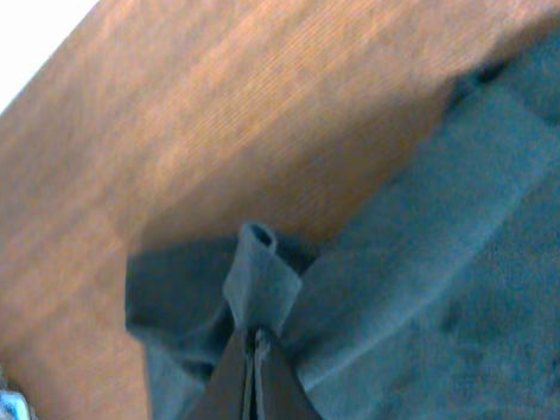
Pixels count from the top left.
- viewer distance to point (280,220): 23 centimetres.
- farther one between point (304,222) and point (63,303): Point (63,303).
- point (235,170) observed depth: 24 centimetres.
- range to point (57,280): 29 centimetres.
